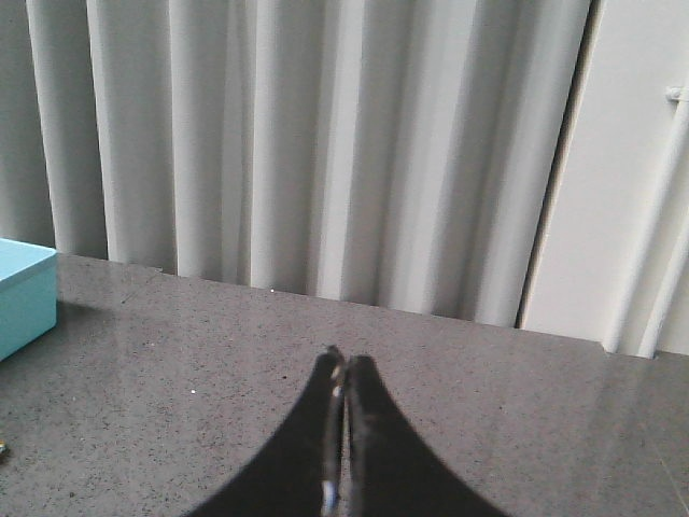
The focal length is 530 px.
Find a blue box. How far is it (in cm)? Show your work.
Pixel: (27, 264)
Endpoints: (28, 243), (28, 341)
Size in the image = 341 - 243 = 98 px
Physical size ~ 12.0 cm
Depth = focal length * physical size / size in the image = 530 * 12.0 / 98 = 64.9 cm
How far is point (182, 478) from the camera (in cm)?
48.0
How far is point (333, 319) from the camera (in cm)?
76.5
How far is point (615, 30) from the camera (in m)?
0.622
